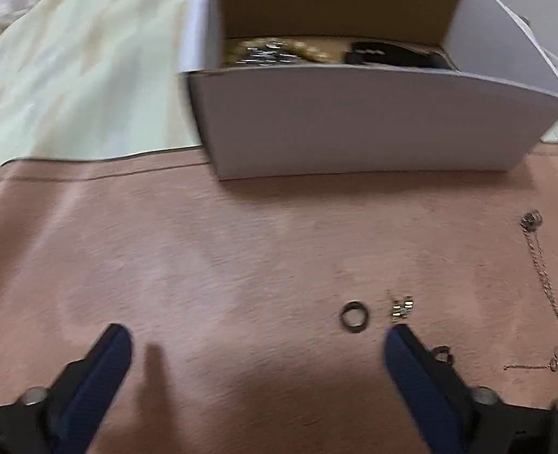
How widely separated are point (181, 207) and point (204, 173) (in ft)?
0.069

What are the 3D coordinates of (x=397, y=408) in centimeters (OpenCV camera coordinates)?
(5.3, 7.8, 12.2)

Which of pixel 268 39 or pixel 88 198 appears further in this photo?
pixel 268 39

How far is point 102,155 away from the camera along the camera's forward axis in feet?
0.529

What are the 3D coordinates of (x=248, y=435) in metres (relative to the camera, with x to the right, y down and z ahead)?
(-0.011, 0.085, 0.116)

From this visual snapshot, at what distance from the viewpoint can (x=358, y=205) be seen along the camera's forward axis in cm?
15.7

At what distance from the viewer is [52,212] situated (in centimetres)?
14.5

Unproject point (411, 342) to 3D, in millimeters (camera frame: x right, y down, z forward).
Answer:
(43, 37, 96)

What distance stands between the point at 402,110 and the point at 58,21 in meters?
0.317

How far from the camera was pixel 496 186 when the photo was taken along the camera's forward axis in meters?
0.167

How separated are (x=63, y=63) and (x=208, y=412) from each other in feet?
0.827

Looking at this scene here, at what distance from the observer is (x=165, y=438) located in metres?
0.113

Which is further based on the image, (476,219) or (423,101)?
(476,219)

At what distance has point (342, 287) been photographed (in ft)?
0.466

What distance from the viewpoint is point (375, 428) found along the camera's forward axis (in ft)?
0.389

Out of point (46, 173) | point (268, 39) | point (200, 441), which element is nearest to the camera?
point (200, 441)

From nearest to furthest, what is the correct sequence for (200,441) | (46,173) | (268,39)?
(200,441) → (46,173) → (268,39)

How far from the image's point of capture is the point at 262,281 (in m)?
0.141

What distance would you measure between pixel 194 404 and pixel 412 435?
0.317 feet

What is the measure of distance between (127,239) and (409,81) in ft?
0.453

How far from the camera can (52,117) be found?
0.514 ft

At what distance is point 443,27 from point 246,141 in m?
0.191
